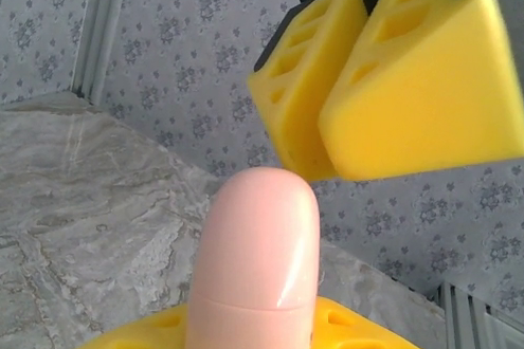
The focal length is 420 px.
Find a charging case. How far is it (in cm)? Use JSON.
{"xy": [254, 268], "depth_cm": 6.0}
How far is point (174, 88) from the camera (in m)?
0.74
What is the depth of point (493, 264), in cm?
61.3
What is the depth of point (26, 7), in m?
0.61
